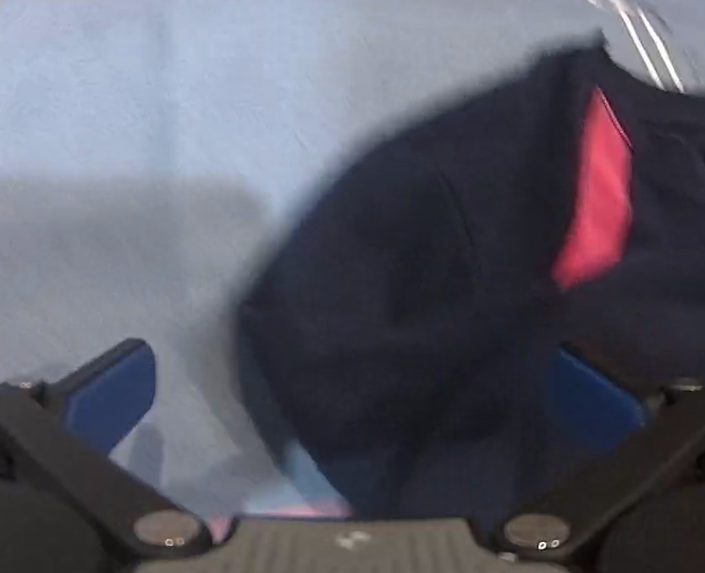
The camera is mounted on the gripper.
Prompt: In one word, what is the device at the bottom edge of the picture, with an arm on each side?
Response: Gripper

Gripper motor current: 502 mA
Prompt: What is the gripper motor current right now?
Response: 502 mA

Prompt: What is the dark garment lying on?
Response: The dark garment is lying on a pale blue-grey surface.

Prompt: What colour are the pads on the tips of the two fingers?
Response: Dark blue

Prompt: What's the range from the camera to the spot at pixel (390, 315) (centimetres)?
Response: ~19.8 centimetres

Prompt: What is the depth value of the T-shirt at (683, 243) (centimetres)?
Response: ~23.4 centimetres

Prompt: Give me the depth of the spot at pixel (629, 410). [centimetres]
Response: ~9.9 centimetres

